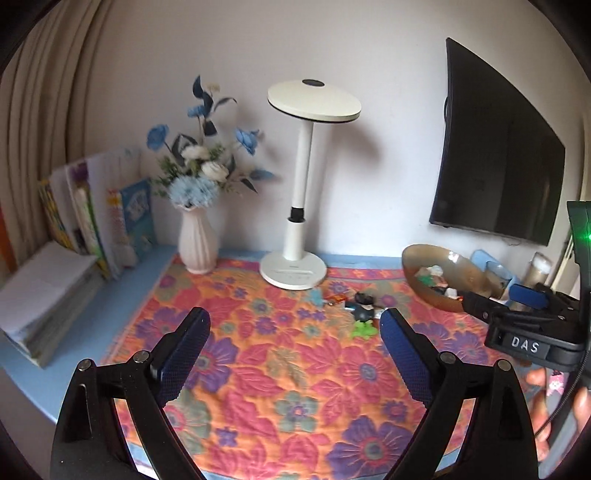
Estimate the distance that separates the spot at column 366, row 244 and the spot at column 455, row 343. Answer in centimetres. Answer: 38.9 cm
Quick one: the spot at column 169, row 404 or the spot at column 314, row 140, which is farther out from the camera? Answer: the spot at column 314, row 140
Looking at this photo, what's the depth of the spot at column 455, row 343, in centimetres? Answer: 33.5 cm
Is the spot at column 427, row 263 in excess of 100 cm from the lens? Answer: no
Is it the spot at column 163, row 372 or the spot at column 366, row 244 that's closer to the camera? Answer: the spot at column 163, row 372
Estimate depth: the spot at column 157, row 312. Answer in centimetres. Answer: 35.6 cm
